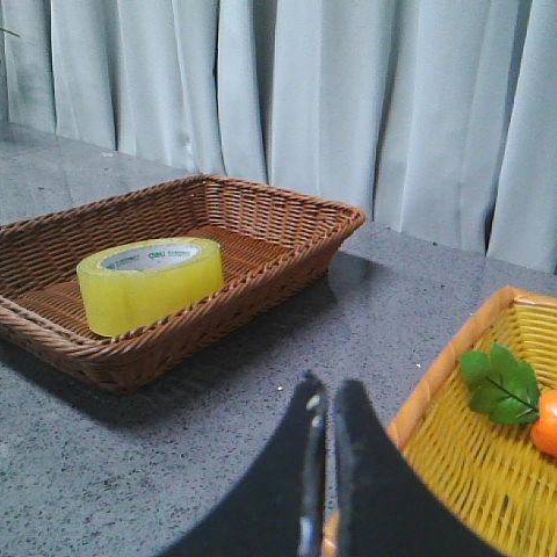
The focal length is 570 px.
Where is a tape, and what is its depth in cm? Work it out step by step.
Pixel: (135, 283)
Edges: (83, 299), (220, 264)
Span in the image = √((220 − 83)² + (299 − 264)²) = 141 px
Actual span ≈ 10.5 cm
Distance from the camera = focal length × actual span ÷ span in the image = 570 × 10.5 ÷ 141 = 42.4 cm
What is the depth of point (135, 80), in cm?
93.7
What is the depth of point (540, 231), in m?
0.629
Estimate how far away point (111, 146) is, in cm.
104.0
